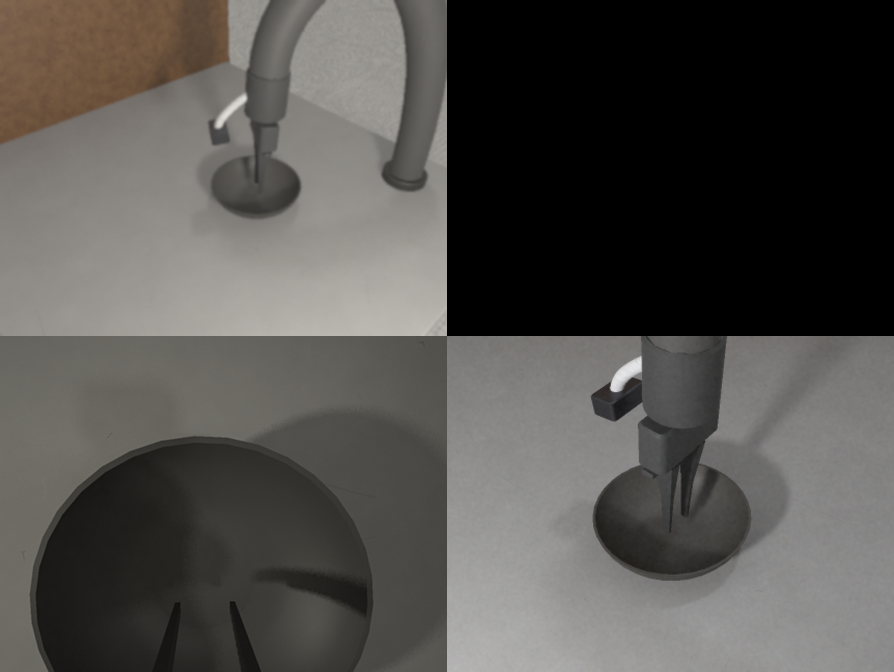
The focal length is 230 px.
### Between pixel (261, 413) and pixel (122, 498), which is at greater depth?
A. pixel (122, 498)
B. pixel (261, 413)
B

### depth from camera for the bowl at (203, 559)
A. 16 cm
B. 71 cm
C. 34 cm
A

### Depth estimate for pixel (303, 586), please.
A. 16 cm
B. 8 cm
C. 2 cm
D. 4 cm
A

